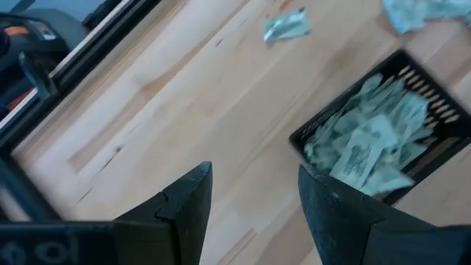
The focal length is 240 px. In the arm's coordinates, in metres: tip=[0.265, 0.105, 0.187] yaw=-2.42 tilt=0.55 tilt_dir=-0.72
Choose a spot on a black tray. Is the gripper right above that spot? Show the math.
Black tray: at (449, 118)
Going straight down, the gripper lands at: (258, 180)
Error right in the picture ≈ 0.199 m
Error up in the picture ≈ 0.062 m
Picture right, in the arm's axes = (cos(yaw), sin(yaw)) = (cos(-2.42), sin(-2.42)) = (-0.751, -0.661)
Picture up, in the arm's axes = (-sin(yaw), cos(yaw)) = (0.661, -0.751)
Move = error right × picture right + error up × picture up = 0.199 × (-0.751, -0.661) + 0.062 × (0.661, -0.751) = (-0.108, -0.178) m
Goal = tip + move = (0.265, 0.105) + (-0.108, -0.178) = (0.157, -0.073) m
Distance to move = √((-0.108)² + (-0.178)²) = 0.208 m
Lined up (within 0.02 m)? 0.208 ≥ 0.02, so no
